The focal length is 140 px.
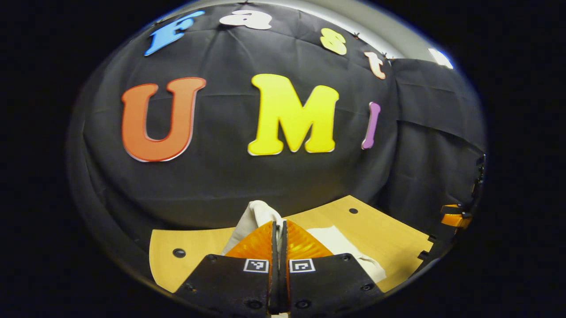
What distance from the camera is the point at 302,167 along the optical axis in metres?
0.529

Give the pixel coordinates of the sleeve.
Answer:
[257,213]

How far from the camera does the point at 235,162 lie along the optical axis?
0.424 meters

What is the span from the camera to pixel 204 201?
0.415 metres

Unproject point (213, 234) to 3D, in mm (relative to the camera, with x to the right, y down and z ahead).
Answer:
(-257, 307, 421)

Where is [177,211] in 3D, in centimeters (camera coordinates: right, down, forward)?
(-38.0, 20.0, 37.9)

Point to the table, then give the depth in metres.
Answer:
(389,238), 0.400 metres

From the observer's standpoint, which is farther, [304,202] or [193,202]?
[304,202]

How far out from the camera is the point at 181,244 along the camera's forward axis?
322 mm

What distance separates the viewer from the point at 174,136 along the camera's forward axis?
325 mm

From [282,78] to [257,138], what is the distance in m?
0.249

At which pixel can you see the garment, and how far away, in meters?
(340, 247), 0.406 meters

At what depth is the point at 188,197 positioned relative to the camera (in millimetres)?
388

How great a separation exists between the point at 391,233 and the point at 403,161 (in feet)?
2.050

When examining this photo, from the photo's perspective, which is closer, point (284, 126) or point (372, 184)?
point (284, 126)

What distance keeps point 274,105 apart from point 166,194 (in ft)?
1.632

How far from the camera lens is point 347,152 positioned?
0.624m

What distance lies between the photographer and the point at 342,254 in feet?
0.200

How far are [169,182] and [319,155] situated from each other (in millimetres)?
559
